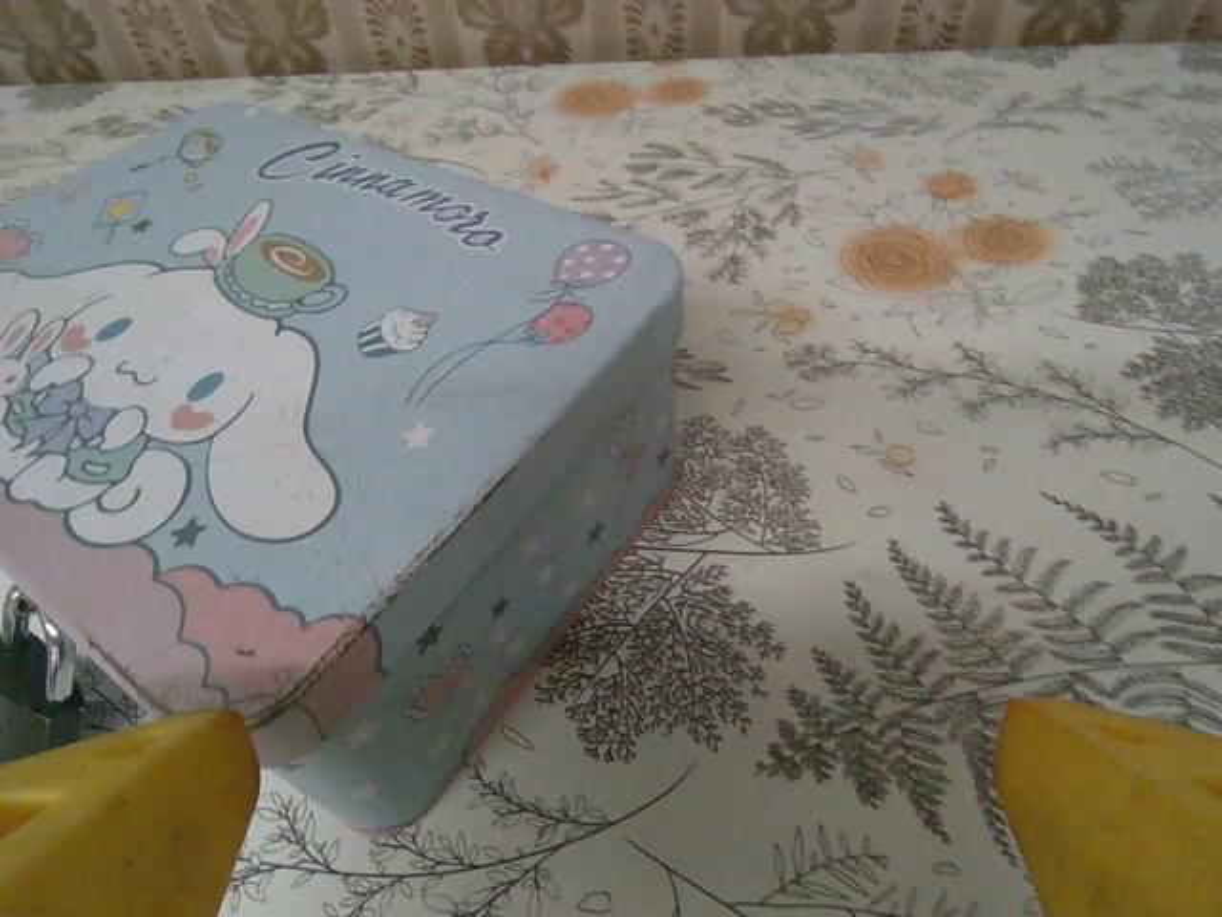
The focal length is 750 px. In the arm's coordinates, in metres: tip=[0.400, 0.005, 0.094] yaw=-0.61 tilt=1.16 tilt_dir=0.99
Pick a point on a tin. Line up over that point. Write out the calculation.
Tin: at (287, 383)
Where the gripper would land: (652, 883)
Offset right in the picture ≈ -0.066 m
Offset up in the picture ≈ 0.073 m
Picture right, in the arm's axes = (cos(yaw), sin(yaw)) = (cos(-0.61), sin(-0.61)) = (0.820, -0.573)
Picture up, in the arm's axes = (-sin(yaw), cos(yaw)) = (0.573, 0.820)
Move = offset right * picture right + offset up * picture up = -0.066 * (0.820, -0.573) + 0.073 * (0.573, 0.820) = (-0.012, 0.098) m
New position = tip + move = (0.400, 0.005) + (-0.012, 0.098) = (0.388, 0.103) m
Distance to move = sqrt((-0.012)^2 + 0.098^2) = 0.099 m
Already lined up (within 0.02 m)? 0.099 >= 0.02, so no
